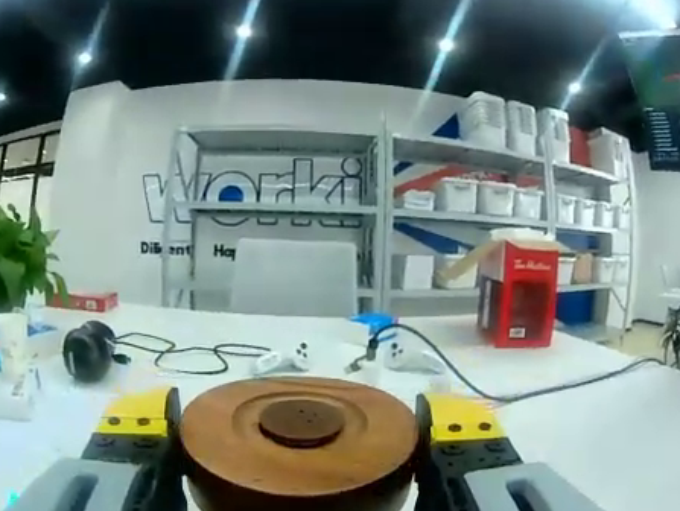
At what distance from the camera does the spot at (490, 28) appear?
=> Approx. 1.92 m.
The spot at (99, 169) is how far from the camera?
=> Approx. 2.24 m.
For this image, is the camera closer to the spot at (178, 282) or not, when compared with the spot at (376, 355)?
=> No.
